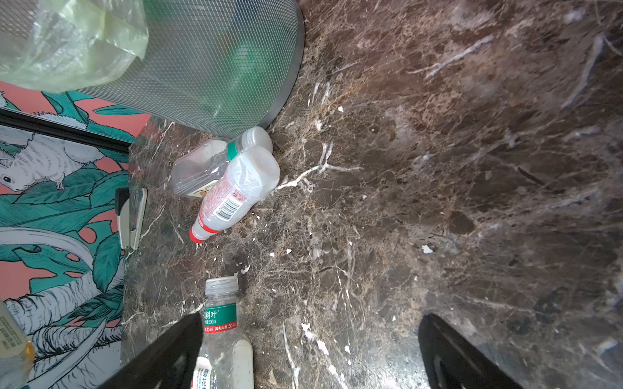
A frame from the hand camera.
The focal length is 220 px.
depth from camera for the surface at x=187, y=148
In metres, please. Approx. 0.467m
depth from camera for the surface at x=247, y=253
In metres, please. Approx. 0.309m
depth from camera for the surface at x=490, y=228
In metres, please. Approx. 0.153m
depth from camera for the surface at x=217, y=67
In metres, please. Approx. 0.225m
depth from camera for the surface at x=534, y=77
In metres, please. Approx. 0.148m
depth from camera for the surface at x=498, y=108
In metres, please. Approx. 0.158m
